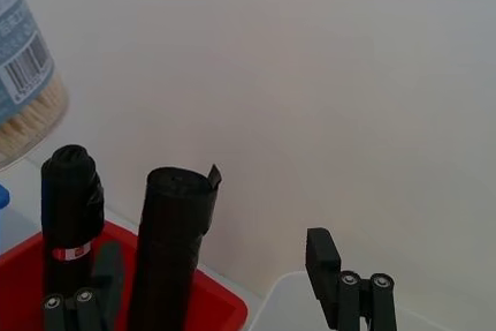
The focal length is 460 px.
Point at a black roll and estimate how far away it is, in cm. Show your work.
Pixel: (181, 196)
Endpoints: (137, 256), (195, 266)
Size in pixels = √((195 − 137)² + (266 − 256)²) = 59 px
Real size ≈ 4.1 cm
Distance = focal length × real size / size in pixels = 460 × 4.1 / 59 = 32.0 cm
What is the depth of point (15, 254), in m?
0.349
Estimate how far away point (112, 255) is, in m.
0.152
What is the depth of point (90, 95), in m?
0.495
